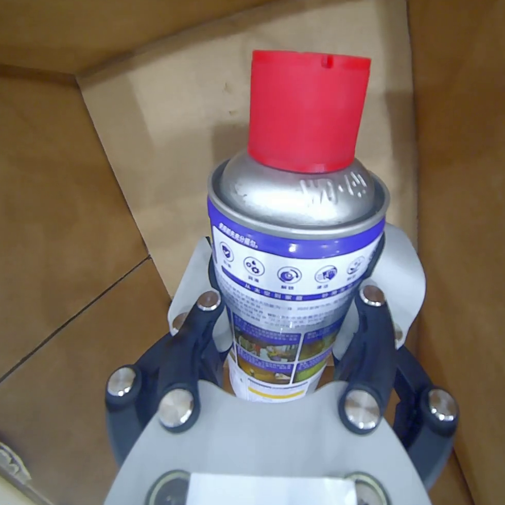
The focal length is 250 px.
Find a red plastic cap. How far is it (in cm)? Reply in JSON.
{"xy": [308, 115], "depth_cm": 6.3}
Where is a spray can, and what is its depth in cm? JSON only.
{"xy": [295, 218], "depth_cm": 6.8}
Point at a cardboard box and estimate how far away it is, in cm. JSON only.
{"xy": [499, 181], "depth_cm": 8.4}
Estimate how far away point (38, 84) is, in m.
0.134
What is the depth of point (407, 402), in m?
0.072
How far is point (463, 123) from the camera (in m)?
0.099
